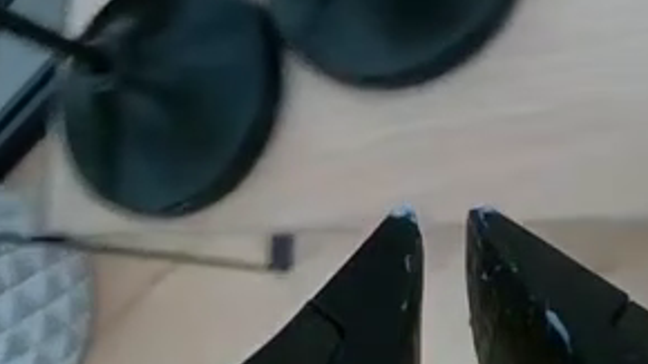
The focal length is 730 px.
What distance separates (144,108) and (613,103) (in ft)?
0.377

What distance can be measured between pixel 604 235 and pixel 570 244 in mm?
14

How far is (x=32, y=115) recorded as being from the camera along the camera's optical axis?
0.410m

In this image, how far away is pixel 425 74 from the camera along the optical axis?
170 millimetres

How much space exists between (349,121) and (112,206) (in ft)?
0.227

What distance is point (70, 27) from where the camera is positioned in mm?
224

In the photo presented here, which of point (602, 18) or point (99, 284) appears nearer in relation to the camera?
point (602, 18)

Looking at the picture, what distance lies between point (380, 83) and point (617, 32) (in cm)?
5.6

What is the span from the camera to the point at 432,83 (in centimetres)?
17.1

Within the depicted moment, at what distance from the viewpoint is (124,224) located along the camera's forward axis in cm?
20.3

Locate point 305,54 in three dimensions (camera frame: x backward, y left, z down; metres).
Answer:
(-0.183, 0.005, -0.033)

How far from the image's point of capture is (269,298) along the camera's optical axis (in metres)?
0.346

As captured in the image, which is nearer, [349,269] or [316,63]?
[349,269]

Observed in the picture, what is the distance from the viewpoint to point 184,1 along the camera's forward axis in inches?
7.68

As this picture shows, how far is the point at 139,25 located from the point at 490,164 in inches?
4.00

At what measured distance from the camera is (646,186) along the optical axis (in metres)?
0.147

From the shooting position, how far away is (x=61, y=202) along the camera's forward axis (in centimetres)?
21.4

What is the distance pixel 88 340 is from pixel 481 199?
0.935ft

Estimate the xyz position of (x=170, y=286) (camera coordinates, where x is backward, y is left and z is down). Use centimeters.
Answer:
(-37.1, 7.5, 5.1)

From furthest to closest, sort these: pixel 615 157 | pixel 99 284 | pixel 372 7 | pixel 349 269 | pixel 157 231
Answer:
pixel 99 284 → pixel 157 231 → pixel 372 7 → pixel 615 157 → pixel 349 269

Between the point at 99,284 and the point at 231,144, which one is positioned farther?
the point at 99,284

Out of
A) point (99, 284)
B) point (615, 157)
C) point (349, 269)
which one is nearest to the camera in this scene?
point (349, 269)

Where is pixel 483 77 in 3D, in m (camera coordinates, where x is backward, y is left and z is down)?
(-0.166, -0.037, -0.025)
